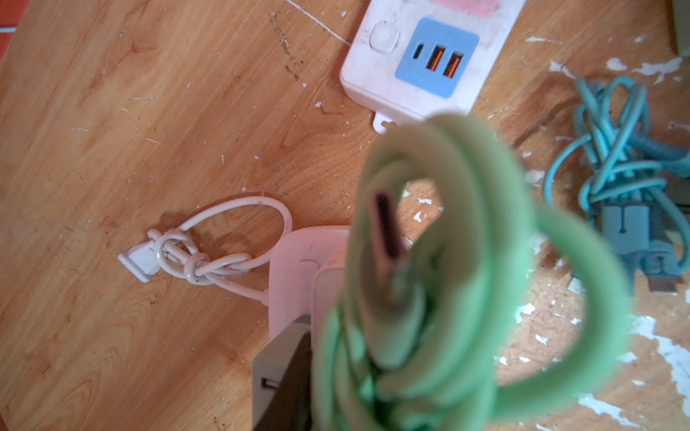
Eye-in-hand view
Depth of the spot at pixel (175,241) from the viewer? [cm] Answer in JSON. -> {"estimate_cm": 20}
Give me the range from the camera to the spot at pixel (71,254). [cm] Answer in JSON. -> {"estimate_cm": 26}
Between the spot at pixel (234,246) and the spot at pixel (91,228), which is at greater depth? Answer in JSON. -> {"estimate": "spot at pixel (91,228)"}
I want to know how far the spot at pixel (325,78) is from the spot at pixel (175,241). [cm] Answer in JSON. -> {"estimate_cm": 18}
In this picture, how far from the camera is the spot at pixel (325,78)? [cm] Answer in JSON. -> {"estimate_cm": 18}
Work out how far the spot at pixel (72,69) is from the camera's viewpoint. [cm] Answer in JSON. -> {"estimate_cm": 25}
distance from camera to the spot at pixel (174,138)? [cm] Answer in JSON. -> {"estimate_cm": 22}
